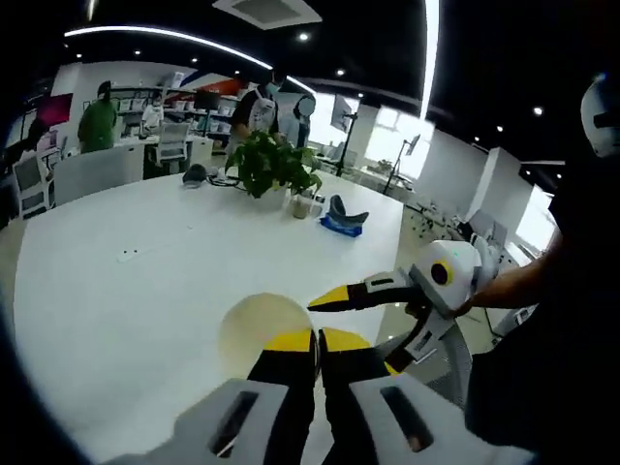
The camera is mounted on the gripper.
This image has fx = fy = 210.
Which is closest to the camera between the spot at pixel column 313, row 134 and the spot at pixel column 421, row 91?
Of the spot at pixel column 313, row 134 and the spot at pixel column 421, row 91, the shallower in depth is the spot at pixel column 421, row 91.
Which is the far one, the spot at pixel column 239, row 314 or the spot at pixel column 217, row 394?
In terms of distance to the camera, between the spot at pixel column 239, row 314 and the spot at pixel column 217, row 394 the larger belongs to the spot at pixel column 239, row 314.
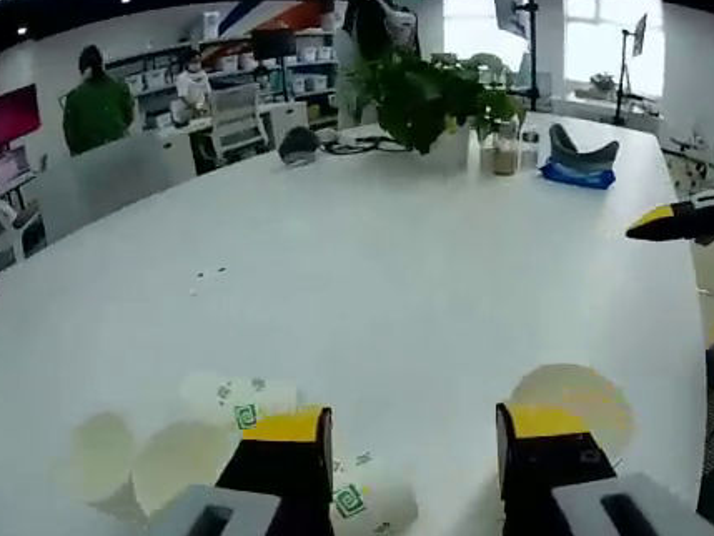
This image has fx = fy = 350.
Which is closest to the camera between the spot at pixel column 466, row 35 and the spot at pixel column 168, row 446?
Of the spot at pixel column 466, row 35 and the spot at pixel column 168, row 446, the shallower in depth is the spot at pixel column 168, row 446.
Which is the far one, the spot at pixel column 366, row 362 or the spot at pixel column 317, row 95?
In terms of distance to the camera, between the spot at pixel column 366, row 362 and the spot at pixel column 317, row 95 the larger belongs to the spot at pixel column 317, row 95.
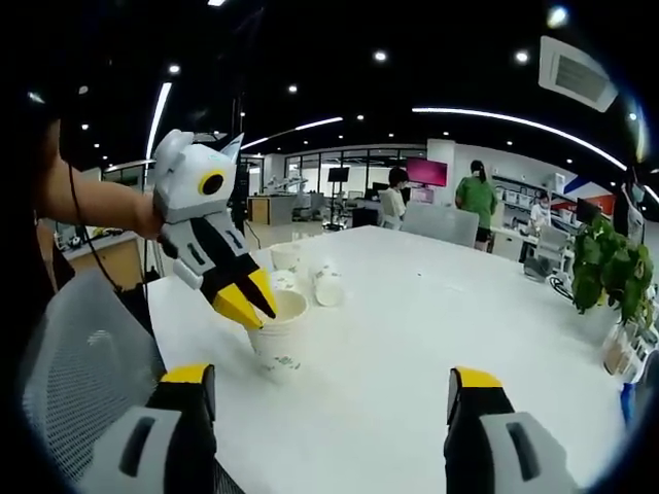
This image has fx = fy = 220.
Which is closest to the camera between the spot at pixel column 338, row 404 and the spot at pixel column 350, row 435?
Of the spot at pixel column 338, row 404 and the spot at pixel column 350, row 435, the shallower in depth is the spot at pixel column 350, row 435.
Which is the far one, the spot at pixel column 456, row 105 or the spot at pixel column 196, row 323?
In terms of distance to the camera, between the spot at pixel column 456, row 105 and the spot at pixel column 196, row 323 the larger belongs to the spot at pixel column 456, row 105.
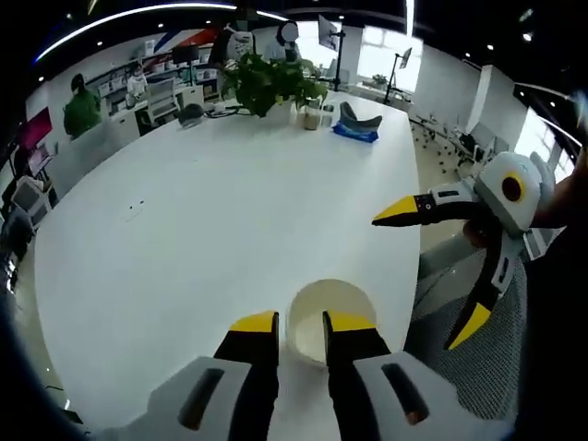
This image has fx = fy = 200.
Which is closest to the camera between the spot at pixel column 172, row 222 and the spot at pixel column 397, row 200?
Of the spot at pixel column 172, row 222 and the spot at pixel column 397, row 200, the shallower in depth is the spot at pixel column 172, row 222.
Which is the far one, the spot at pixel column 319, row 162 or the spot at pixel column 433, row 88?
In terms of distance to the camera, between the spot at pixel column 319, row 162 and the spot at pixel column 433, row 88 the larger belongs to the spot at pixel column 433, row 88.
